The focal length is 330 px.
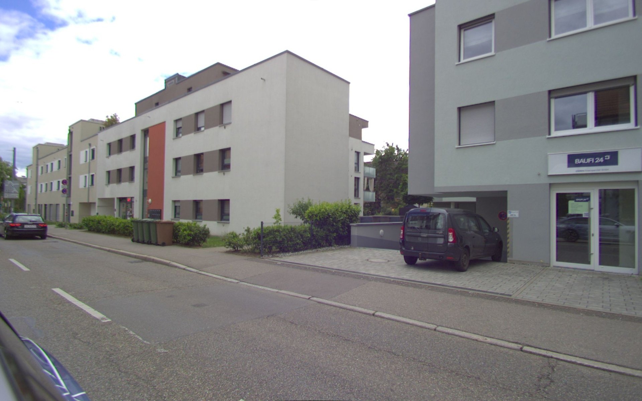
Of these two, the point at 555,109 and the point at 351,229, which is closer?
the point at 555,109

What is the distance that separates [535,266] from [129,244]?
15.6 metres

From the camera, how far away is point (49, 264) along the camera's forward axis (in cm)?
960

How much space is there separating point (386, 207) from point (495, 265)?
32.0m

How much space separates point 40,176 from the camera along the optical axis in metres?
54.9

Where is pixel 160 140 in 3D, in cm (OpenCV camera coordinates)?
(-1221, -449, 2614)

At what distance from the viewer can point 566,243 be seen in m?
9.39

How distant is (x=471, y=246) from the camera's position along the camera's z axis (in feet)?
28.9

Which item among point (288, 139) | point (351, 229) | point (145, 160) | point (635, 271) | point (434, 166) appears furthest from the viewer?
point (145, 160)

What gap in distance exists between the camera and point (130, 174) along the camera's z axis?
30.2m

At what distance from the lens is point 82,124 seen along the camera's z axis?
1605 inches

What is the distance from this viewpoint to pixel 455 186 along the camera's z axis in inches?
440

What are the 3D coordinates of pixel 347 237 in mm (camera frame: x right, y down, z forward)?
(1371, 1633, 14658)

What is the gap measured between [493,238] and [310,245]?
252 inches

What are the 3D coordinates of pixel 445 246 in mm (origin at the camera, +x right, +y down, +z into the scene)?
(3253, 1146, 8363)

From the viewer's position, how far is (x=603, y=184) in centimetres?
890

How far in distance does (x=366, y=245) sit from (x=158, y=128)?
2037 centimetres

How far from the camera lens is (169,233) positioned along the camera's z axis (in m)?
14.1

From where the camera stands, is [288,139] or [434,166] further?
[288,139]

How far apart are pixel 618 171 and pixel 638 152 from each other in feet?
1.85

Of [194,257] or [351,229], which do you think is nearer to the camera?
[194,257]

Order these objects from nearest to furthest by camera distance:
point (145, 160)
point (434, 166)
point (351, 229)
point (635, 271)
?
point (635, 271) → point (434, 166) → point (351, 229) → point (145, 160)

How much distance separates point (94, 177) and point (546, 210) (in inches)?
1622
